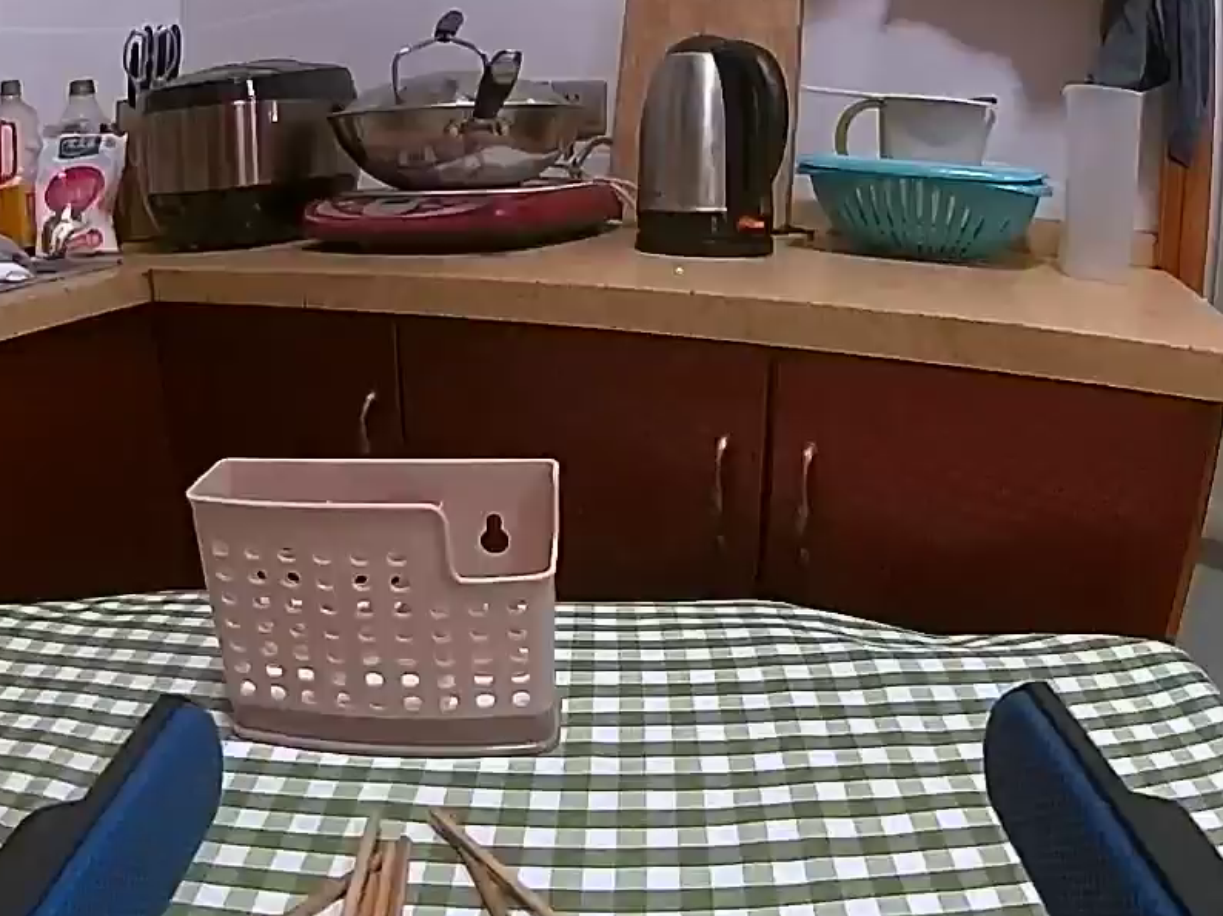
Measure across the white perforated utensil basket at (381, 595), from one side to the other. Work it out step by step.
Real size ~ 15.6 cm
Edges: (373, 461), (373, 750)
Size in the image = 750 - 461 = 289 px
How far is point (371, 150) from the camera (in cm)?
106.4
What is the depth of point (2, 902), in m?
0.069
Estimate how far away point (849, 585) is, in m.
0.784
